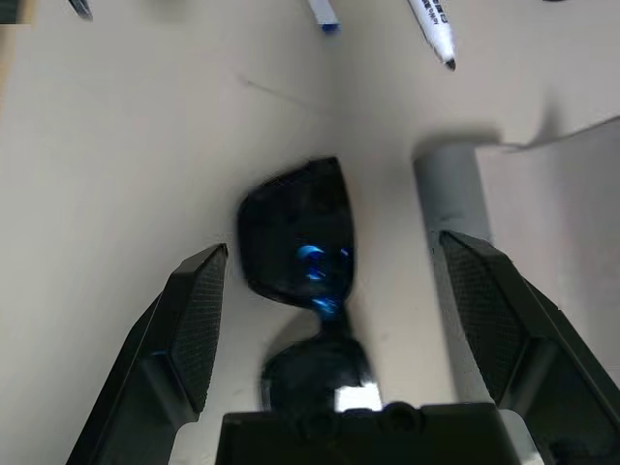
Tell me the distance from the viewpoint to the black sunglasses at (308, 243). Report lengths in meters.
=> 0.178
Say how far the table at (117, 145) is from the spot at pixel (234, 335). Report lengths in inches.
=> 3.9
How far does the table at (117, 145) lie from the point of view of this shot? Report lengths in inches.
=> 6.5
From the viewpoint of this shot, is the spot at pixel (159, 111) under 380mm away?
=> Yes.
